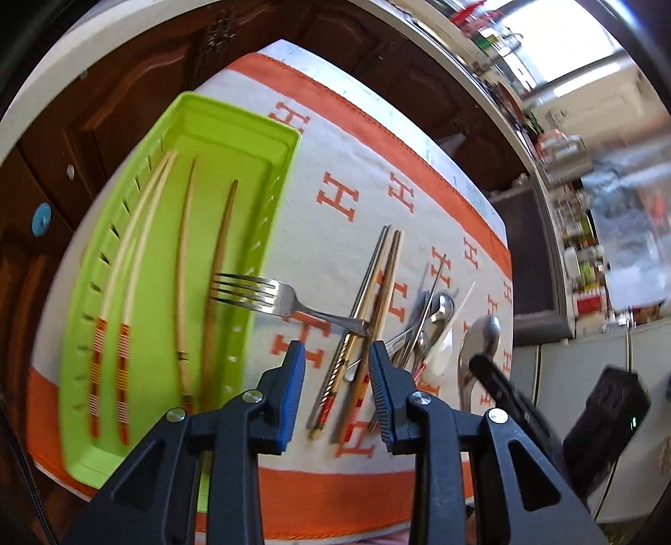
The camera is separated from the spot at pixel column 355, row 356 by 22.8cm.
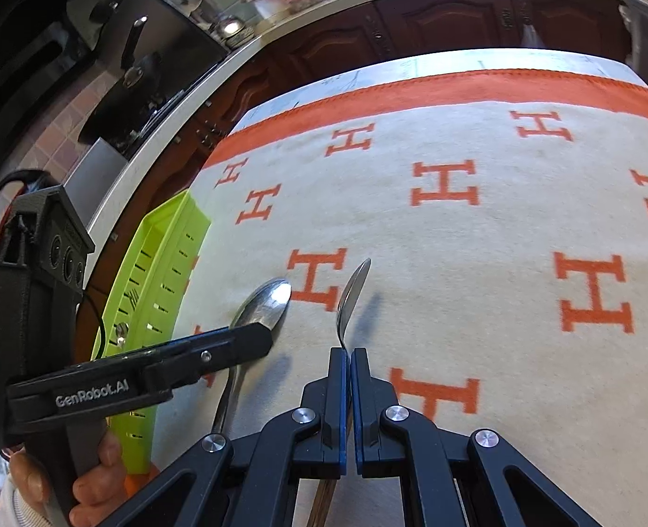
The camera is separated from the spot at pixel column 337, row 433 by 7.1cm.
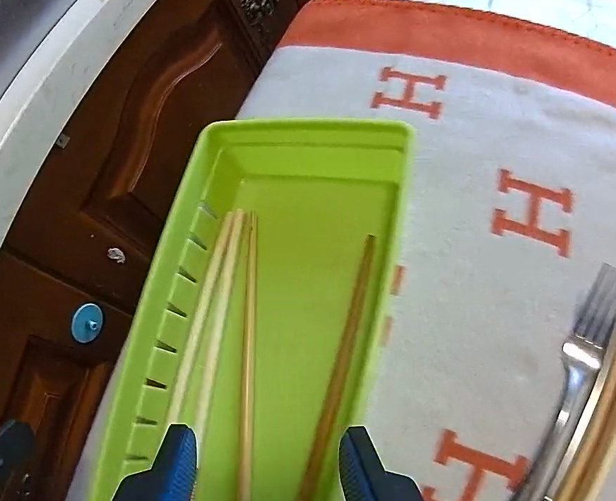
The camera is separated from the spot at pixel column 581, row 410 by 17.1cm.
